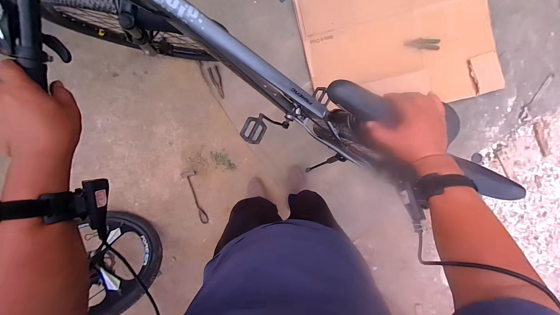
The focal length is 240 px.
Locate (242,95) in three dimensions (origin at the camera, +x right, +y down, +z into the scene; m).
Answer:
(-0.192, -0.314, 1.208)

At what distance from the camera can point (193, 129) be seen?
1.26 m

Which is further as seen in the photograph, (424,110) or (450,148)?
(450,148)

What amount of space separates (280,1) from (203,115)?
2.241 feet

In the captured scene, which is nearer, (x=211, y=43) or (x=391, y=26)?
(x=211, y=43)

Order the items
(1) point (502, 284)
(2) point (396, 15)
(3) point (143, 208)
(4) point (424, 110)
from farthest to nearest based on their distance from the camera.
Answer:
(3) point (143, 208)
(2) point (396, 15)
(4) point (424, 110)
(1) point (502, 284)

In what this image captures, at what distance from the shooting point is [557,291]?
1.38 metres

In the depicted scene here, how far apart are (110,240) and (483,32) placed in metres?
2.08

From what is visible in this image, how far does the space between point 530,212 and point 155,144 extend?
210.0cm

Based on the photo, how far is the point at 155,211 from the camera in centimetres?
129.9

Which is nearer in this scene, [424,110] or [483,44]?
[424,110]

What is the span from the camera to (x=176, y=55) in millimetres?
1075

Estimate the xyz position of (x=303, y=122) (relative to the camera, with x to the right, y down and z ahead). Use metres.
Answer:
(0.097, -0.141, 0.965)

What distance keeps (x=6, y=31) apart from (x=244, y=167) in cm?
102.4

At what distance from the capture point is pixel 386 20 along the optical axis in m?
1.16

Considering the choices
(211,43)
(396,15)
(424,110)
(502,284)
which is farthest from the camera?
(396,15)

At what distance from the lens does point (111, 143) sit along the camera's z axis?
4.042 ft

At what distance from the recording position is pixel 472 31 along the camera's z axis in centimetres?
116.2

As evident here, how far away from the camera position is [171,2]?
44.5cm

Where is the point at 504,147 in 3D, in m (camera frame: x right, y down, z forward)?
(1.234, -0.053, 1.304)

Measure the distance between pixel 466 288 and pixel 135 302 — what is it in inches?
45.40

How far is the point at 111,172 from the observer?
4.055 ft

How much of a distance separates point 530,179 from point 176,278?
6.638 ft
